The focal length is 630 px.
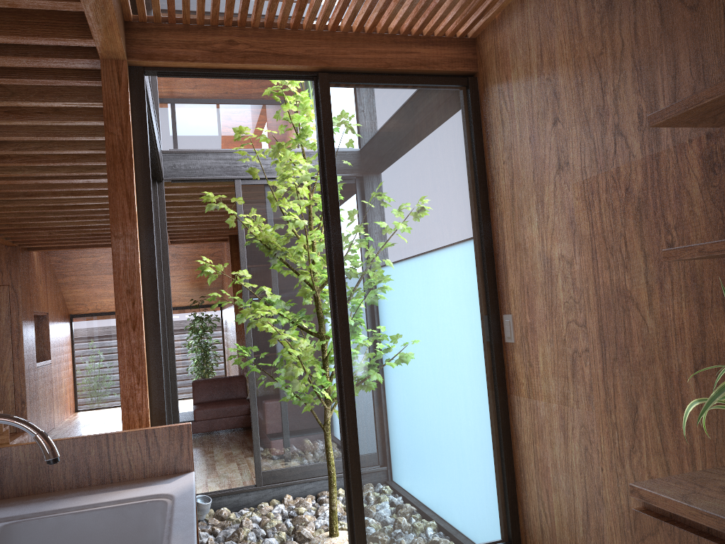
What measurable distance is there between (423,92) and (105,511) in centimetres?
219

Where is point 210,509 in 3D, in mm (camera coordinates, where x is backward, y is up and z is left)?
(-4373, -1629, 1129)

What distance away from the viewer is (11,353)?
281 inches

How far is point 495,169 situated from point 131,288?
1.65 metres

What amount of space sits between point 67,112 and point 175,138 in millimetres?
1437

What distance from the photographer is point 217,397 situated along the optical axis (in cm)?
733

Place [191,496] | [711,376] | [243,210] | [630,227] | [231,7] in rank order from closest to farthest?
1. [191,496]
2. [711,376]
3. [630,227]
4. [231,7]
5. [243,210]

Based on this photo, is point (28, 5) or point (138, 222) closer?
point (28, 5)

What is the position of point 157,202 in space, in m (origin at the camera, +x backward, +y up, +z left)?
(-4.47, 0.52, 1.53)

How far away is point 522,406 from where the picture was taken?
9.09 feet

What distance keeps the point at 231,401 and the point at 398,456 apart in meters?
4.78

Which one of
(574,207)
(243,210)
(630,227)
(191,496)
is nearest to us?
(191,496)

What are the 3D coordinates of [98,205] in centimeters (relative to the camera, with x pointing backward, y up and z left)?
(-547, 61, 239)

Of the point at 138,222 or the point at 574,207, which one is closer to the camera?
the point at 574,207

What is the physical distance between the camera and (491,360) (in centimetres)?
291

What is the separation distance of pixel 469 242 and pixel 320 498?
8.31ft

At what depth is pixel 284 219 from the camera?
11.9 ft

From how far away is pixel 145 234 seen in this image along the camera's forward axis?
2548 millimetres

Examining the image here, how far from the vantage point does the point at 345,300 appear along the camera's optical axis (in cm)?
272

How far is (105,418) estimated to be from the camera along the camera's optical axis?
8.99m

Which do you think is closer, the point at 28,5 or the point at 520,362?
the point at 28,5

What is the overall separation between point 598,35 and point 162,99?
135 inches

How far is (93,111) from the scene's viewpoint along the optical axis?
3226 millimetres
